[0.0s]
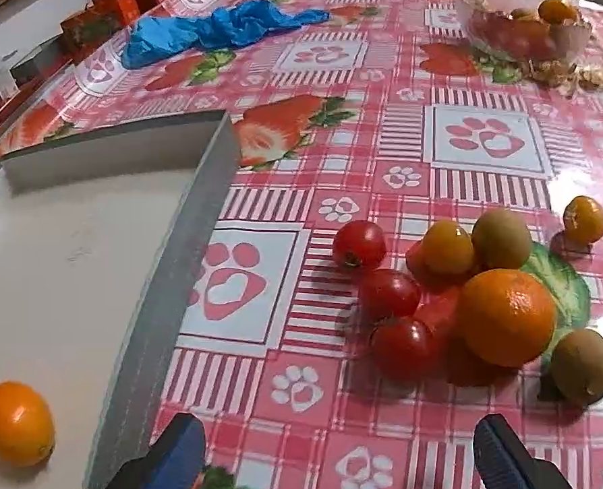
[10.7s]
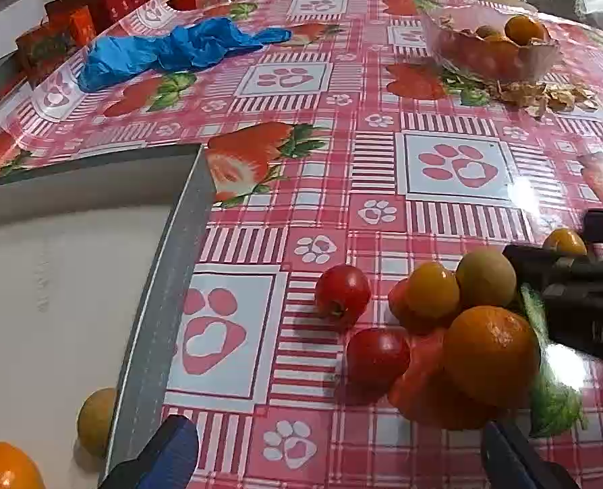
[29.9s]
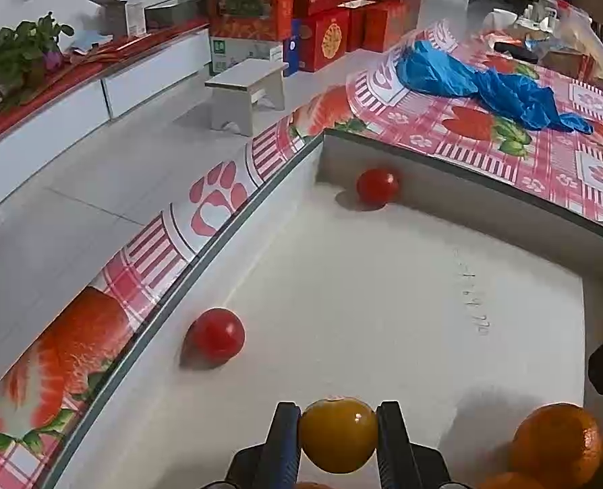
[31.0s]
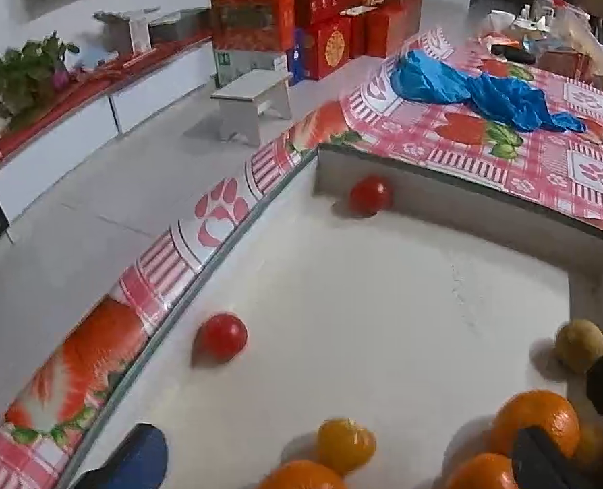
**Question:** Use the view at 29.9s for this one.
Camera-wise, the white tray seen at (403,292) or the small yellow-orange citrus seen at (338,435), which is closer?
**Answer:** The small yellow-orange citrus sits closer.

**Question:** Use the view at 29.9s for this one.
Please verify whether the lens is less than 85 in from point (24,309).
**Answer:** yes

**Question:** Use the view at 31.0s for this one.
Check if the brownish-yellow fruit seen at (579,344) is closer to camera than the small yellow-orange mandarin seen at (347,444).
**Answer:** no

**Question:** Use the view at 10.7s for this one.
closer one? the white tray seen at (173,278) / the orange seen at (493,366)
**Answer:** the orange

